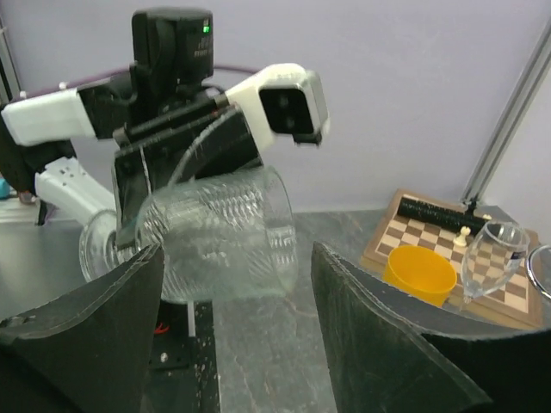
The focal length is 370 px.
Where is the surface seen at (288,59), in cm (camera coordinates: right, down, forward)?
(2.3, -27.4, 69.8)

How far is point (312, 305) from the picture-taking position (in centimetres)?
62.8

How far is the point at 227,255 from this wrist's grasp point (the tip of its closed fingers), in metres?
0.028

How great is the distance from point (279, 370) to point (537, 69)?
0.786 meters

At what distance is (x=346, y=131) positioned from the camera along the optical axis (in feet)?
2.676

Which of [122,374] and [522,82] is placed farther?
[522,82]

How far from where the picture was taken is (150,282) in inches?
4.74

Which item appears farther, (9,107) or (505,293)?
(505,293)

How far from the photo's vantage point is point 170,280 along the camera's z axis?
185mm

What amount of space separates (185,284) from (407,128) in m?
0.771

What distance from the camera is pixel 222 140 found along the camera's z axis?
257 millimetres

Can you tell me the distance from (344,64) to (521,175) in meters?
0.485

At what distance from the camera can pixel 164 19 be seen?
294 millimetres

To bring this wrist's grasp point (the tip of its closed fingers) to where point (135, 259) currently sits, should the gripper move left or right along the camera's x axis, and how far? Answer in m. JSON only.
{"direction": "left", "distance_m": 0.030}

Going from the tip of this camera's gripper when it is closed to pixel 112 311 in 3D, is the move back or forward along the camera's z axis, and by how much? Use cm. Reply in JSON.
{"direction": "back", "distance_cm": 6.3}

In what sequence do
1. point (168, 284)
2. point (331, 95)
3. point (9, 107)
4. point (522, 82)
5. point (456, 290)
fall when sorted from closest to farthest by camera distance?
1. point (168, 284)
2. point (9, 107)
3. point (456, 290)
4. point (331, 95)
5. point (522, 82)

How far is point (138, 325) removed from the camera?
0.350 feet

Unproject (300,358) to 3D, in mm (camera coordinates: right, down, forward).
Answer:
(34, 220, 543)

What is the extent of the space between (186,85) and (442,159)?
2.489 feet

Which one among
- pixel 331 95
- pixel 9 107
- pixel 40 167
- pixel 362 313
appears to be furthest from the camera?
pixel 331 95

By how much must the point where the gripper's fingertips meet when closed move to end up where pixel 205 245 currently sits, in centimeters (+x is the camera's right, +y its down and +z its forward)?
(-1.9, 0.1, 2.9)

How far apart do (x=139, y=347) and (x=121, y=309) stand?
23 mm

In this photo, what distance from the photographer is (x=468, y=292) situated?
55.1 cm

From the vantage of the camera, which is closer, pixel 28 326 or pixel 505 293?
pixel 28 326

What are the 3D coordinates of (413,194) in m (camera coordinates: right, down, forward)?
(0.318, -0.029, 0.897)

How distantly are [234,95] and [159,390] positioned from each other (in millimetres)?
397

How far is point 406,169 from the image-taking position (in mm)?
914
